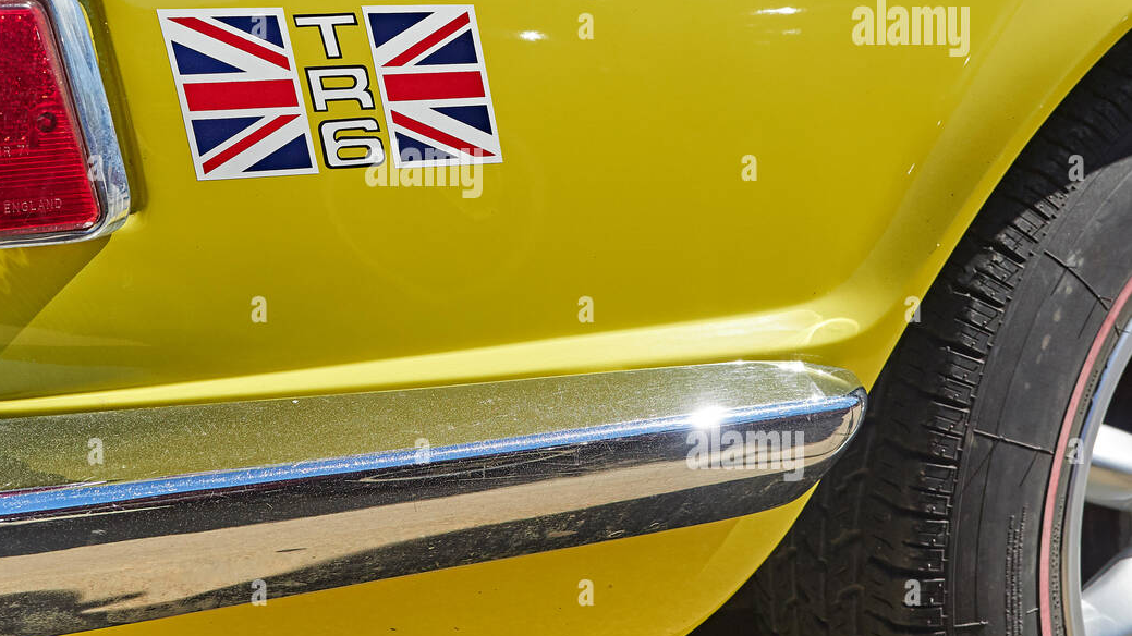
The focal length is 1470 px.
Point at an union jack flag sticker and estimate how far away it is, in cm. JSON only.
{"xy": [239, 93], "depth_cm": 78.3}
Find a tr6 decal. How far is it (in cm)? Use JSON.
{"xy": [335, 88], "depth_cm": 79.0}
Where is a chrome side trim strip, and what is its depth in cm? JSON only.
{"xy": [78, 92], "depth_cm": 76.8}
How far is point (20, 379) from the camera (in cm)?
81.0
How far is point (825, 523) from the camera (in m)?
1.004
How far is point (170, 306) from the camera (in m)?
0.817
